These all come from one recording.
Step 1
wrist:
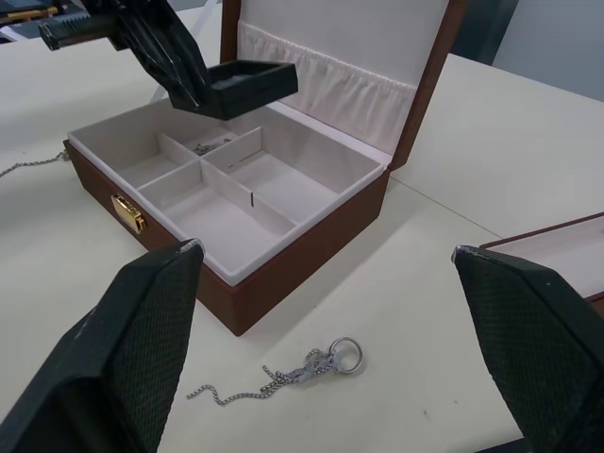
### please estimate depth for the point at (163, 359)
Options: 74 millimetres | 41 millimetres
74 millimetres

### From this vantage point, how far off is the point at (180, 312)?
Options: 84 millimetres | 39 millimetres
84 millimetres

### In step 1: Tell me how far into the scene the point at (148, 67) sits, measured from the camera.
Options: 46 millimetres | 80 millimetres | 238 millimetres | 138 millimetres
238 millimetres

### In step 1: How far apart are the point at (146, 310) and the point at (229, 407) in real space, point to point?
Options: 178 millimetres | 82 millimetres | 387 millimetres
178 millimetres

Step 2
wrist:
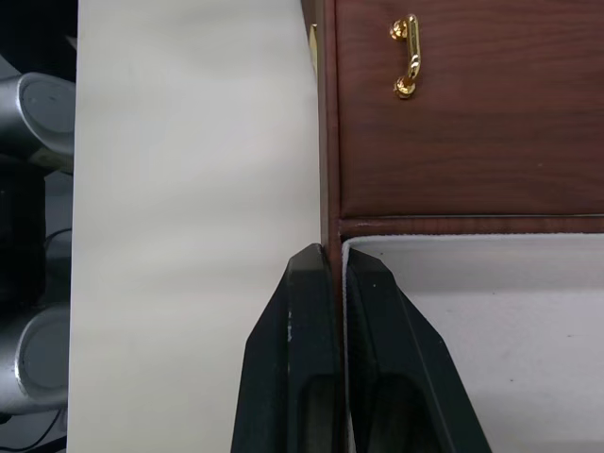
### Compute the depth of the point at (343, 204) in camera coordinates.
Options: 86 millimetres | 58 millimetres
86 millimetres

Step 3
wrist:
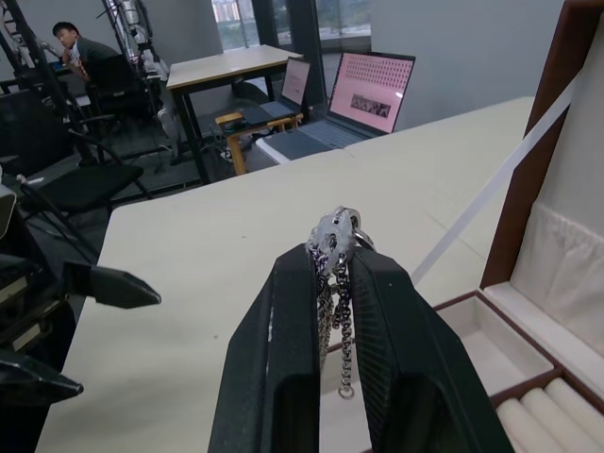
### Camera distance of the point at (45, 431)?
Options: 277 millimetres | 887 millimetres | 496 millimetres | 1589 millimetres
277 millimetres

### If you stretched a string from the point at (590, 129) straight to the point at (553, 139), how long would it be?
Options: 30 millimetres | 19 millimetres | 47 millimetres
19 millimetres

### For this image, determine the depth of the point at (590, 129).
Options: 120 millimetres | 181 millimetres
181 millimetres

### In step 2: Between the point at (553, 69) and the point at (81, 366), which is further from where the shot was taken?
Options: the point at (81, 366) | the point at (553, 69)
the point at (81, 366)

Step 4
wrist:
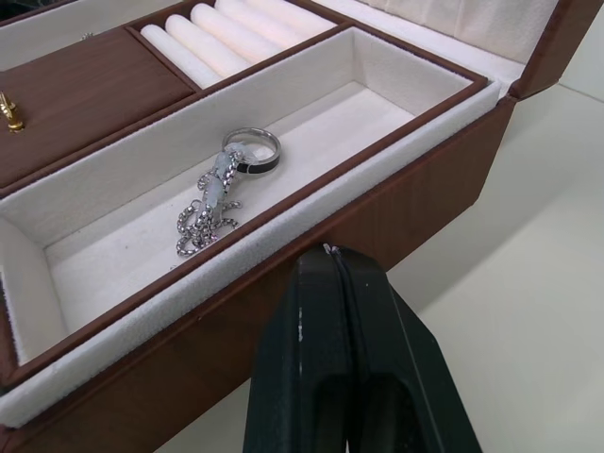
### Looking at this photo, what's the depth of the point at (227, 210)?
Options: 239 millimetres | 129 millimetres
129 millimetres

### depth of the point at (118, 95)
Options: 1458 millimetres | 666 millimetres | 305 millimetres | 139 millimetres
139 millimetres

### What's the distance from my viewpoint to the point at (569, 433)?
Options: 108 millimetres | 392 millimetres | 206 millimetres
108 millimetres

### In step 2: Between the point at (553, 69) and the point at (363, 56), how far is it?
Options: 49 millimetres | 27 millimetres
49 millimetres

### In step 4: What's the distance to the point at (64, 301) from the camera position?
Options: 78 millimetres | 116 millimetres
116 millimetres

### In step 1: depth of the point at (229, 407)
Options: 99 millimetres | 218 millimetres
218 millimetres

